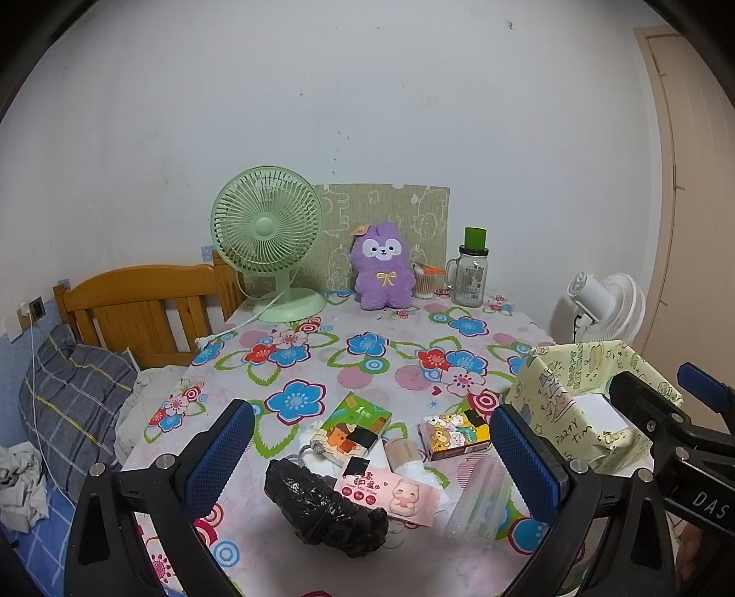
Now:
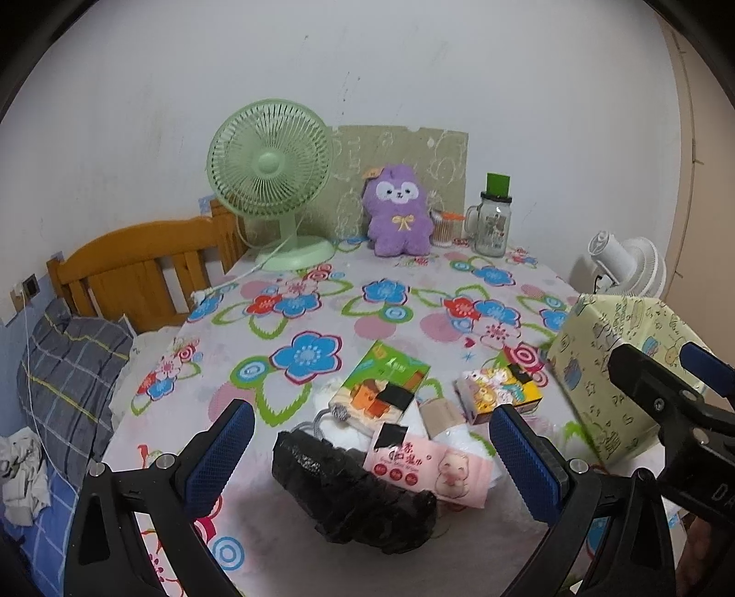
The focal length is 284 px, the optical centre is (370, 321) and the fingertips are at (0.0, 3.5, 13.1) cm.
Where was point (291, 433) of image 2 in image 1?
[279, 461]
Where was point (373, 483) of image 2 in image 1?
[338, 499]
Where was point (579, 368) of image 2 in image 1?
[530, 412]
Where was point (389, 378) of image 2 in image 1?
[357, 422]
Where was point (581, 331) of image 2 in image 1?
[530, 380]
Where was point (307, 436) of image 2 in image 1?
[291, 463]
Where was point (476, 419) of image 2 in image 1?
[432, 456]
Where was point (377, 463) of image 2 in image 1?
[344, 486]
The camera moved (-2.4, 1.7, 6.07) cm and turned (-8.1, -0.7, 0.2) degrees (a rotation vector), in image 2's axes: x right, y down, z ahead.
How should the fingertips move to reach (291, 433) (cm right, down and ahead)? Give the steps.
Match in image 1: (279, 461)
Lens distortion: too large to triangulate
Depth ≈ 15.9 cm
Right of the camera ≈ -4.9 cm
Down from the camera ≈ 6.9 cm
Offset = (right, down, depth) − fingertips = (-4.9, 6.9, 15.9) − (0.0, 3.5, 13.1) = (-4.9, 3.4, 2.8) cm
Is that point where the fingertips would close? no
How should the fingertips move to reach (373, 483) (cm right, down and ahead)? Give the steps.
Match in image 1: (338, 499)
Lens distortion: too large to triangulate
Depth ≈ 14.0 cm
Right of the camera ≈ 0.2 cm
Down from the camera ≈ 9.1 cm
Offset = (right, down, depth) − fingertips = (0.2, 9.1, 14.0) − (0.0, 3.5, 13.1) = (0.2, 5.6, 0.9) cm
Is that point where the fingertips would close? no
